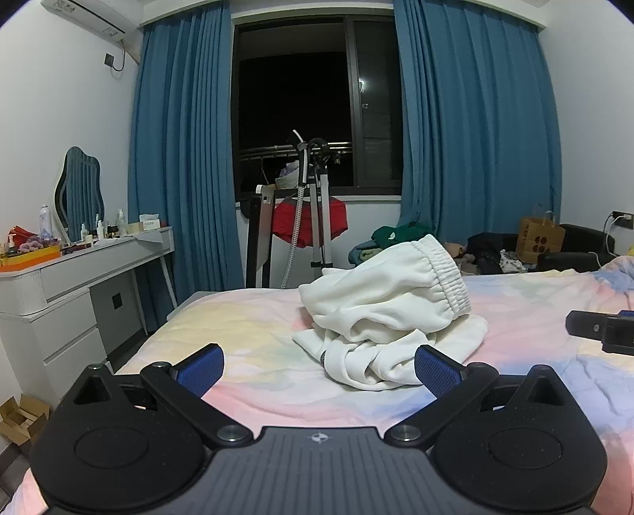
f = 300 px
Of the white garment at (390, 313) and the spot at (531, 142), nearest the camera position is the white garment at (390, 313).
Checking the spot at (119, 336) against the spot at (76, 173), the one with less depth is the spot at (76, 173).
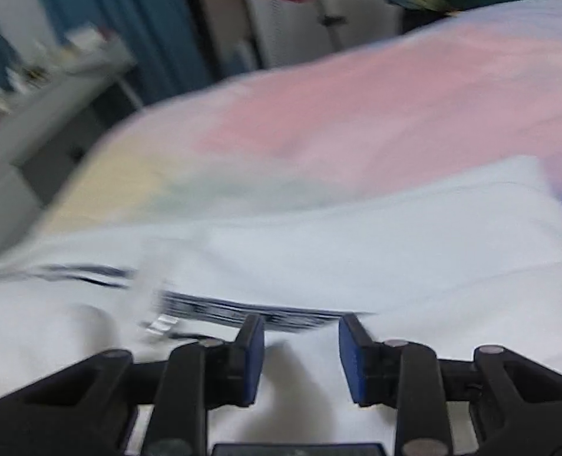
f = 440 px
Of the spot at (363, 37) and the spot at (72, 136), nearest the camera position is the spot at (363, 37).
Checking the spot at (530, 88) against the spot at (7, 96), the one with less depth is the spot at (530, 88).
